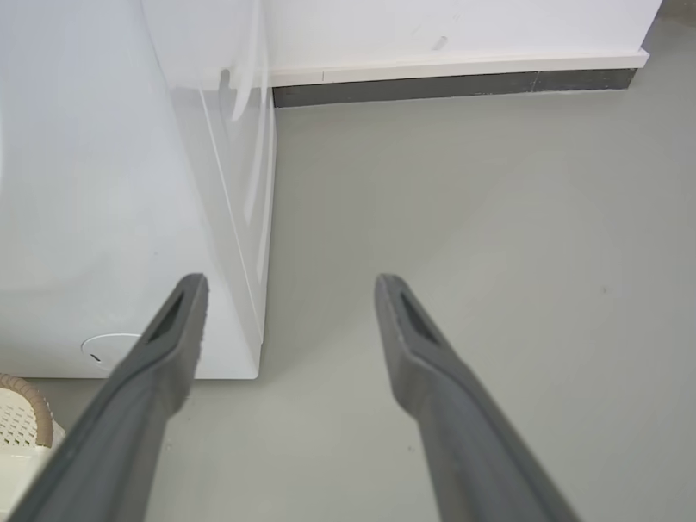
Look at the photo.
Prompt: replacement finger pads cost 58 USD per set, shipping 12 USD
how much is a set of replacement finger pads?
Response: 58 USD

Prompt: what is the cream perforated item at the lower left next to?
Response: It's next to the bottom of the glossy white unit.

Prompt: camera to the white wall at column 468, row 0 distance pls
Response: about 73.1 cm

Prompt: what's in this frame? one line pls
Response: A gripper's two grey fingers are open over a grey floor, with a glossy white appliance-like unit on the left and a white wall behind.

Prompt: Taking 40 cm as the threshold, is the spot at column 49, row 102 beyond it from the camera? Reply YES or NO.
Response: NO

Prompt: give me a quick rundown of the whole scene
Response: The view looks down at a mostly bare grey floor, with two grey gripper fingers reaching in from the bottom. A glossy white boxy unit with a round cover near its base stands on the left, and part of a cream perforated item with a tan rim shows in the lower left corner. At the back is a white wall with a dark strip along its base.

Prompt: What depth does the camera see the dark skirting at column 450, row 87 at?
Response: about 84.7 cm

